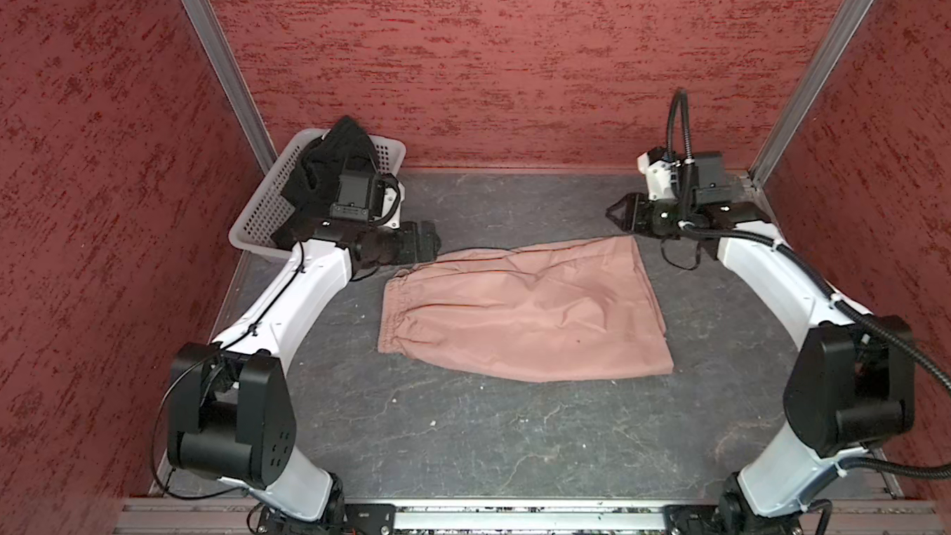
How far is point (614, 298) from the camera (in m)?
0.998
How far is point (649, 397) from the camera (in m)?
0.892
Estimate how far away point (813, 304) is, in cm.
51.1
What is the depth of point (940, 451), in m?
0.771
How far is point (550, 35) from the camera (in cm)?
98.3
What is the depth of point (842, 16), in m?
0.944
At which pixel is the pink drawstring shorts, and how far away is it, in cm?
(562, 310), 94.5 cm
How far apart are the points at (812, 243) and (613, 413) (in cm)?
59.3
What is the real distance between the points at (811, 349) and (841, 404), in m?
0.055
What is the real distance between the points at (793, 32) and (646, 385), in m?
0.734
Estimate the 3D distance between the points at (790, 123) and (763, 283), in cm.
72.4
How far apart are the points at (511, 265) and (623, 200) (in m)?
0.285
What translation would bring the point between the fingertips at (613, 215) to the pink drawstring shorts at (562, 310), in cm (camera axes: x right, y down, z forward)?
-8.6, 17.7, 3.6
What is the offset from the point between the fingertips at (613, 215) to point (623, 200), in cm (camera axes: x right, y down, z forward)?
0.2, -2.4, -6.9
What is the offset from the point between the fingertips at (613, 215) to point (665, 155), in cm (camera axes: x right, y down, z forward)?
6.4, -9.5, -9.0
